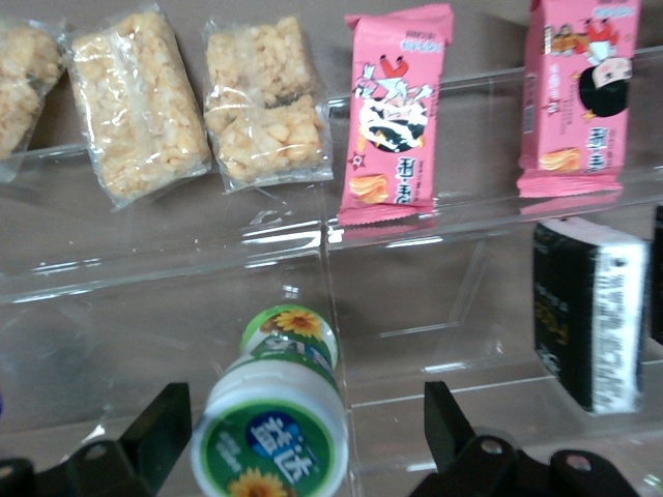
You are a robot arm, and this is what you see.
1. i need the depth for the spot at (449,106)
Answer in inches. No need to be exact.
about 11 inches
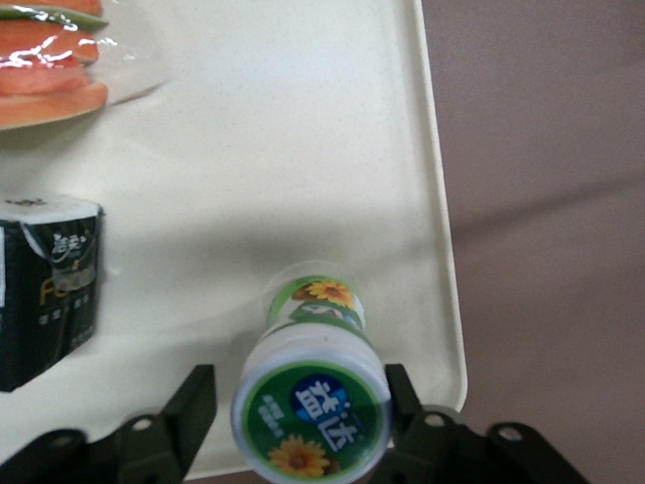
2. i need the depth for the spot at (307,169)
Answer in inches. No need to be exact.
about 7 inches
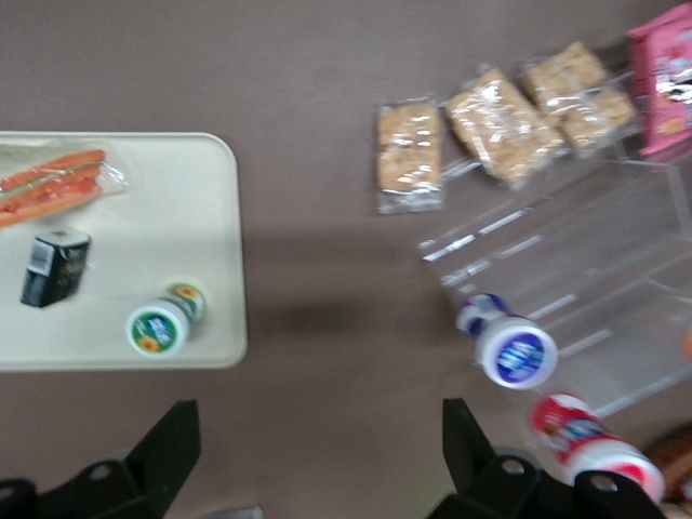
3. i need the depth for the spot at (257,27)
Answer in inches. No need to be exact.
about 16 inches
